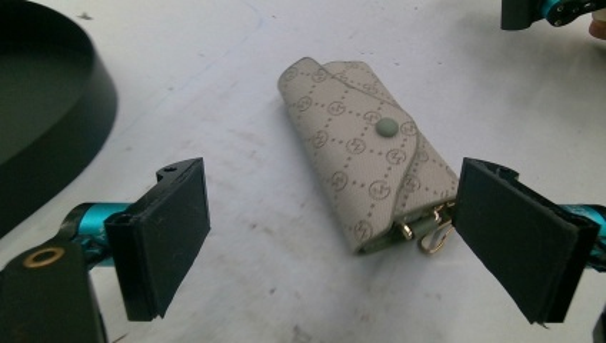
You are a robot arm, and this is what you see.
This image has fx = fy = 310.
Estimate, in the real 3D scene, the distance from the gold metal clasp seen at <430, 233> to the white mat seen at <236, 86>. In mm, please.
Answer: 143 mm
how much further back is the white mat seen at <236, 86> compared to the small green snap button seen at <386, 127>
In mm, please.
Answer: 56 mm
distance from the small green snap button seen at <386, 127> to the key pouch seen at <365, 160>? In mm, please.
Answer: 21 mm
By how much does the camera's distance to the key pouch seen at <365, 160> exceed its distance to the spot at <555, 259>? In mm, please.
Answer: 70 mm
dist the spot at <555, 259> to the spot at <315, 239>? In mm, please.
Answer: 93 mm
Distance of the spot at <272, 259> relative to the spot at <115, 143>? In mm, please.
Answer: 107 mm
